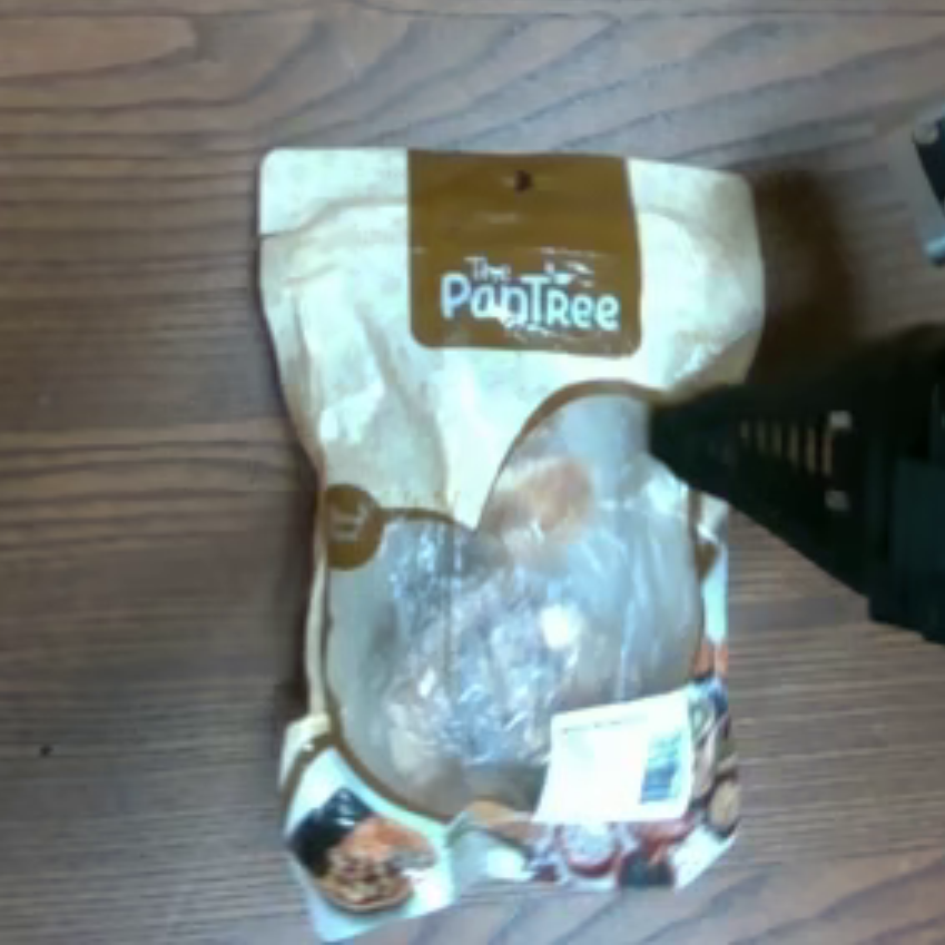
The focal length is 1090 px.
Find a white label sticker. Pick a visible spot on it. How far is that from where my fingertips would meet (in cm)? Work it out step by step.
Where the fingertips would meet: pixel (457, 731), depth ≈ 9.5 cm
White label sticker: pixel (619, 746), depth ≈ 31.3 cm
Forward = object depth - fingertip depth = 31.3 - 9.5 = 21.8 cm
Right of the fingertips ≈ 4.5 cm
Down from the fingertips ≈ 8.2 cm
Total distance = √(forward² + right² + down²) = √(21.8² + 4.5² + 8.2²) = 23.7 cm
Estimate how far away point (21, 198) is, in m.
0.321
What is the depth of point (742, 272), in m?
0.338
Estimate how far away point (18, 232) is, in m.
0.321
